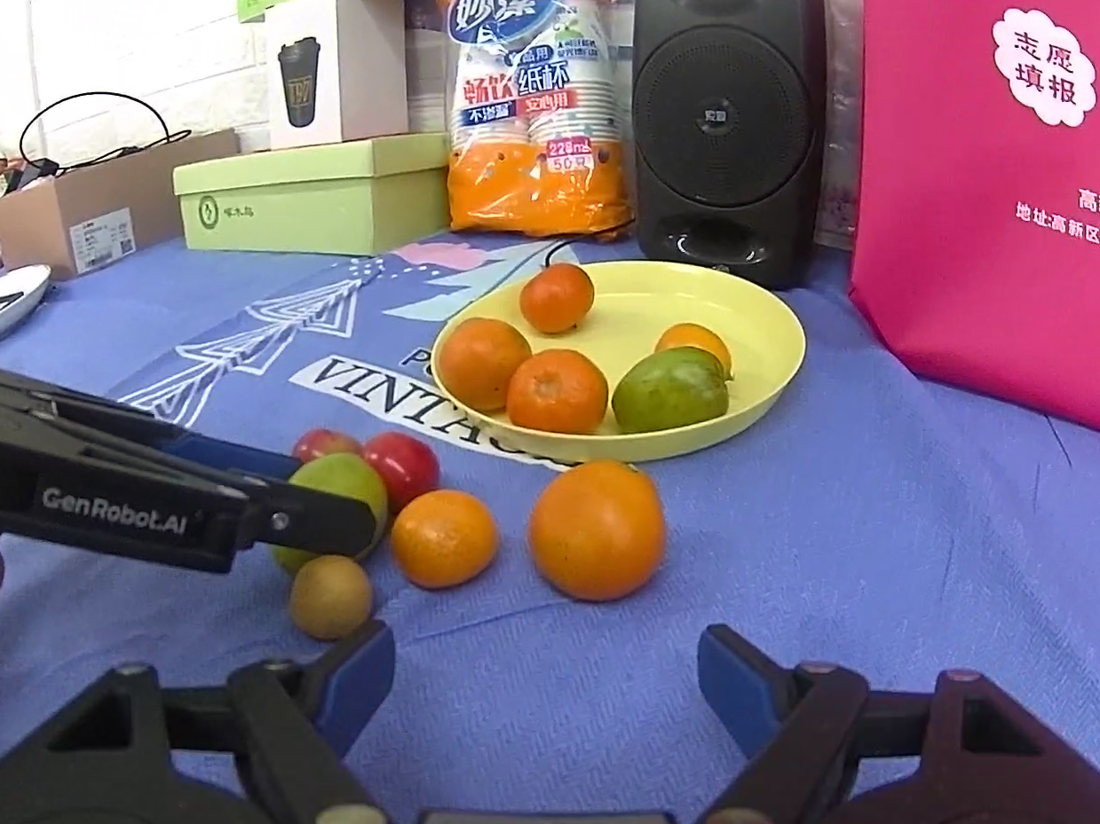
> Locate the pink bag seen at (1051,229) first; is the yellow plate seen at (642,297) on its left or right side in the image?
left
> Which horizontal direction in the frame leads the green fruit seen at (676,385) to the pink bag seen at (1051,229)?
right
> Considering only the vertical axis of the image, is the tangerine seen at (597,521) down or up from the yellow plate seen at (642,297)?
down
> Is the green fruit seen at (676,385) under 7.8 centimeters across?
yes
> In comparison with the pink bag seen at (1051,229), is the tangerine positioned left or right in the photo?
left
